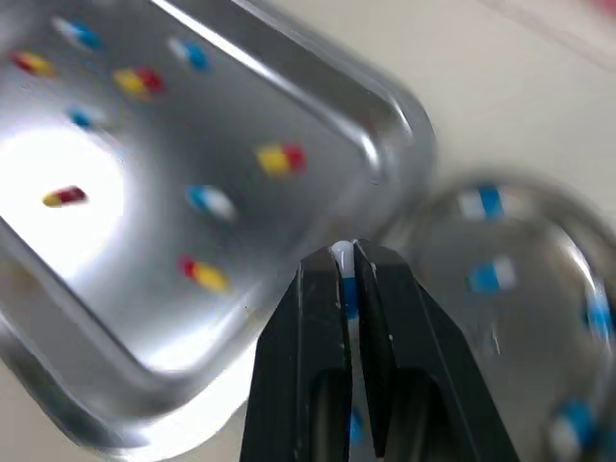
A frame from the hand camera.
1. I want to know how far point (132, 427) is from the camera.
13.8 cm.
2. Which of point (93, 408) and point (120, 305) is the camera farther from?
Point (120, 305).
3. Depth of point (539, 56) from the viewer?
22.3 cm.
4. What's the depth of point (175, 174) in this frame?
19.9 cm.
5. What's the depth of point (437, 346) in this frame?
6.2 cm.
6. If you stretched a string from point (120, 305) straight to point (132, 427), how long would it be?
5.7 cm.
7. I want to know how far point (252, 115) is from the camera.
21.2 cm.
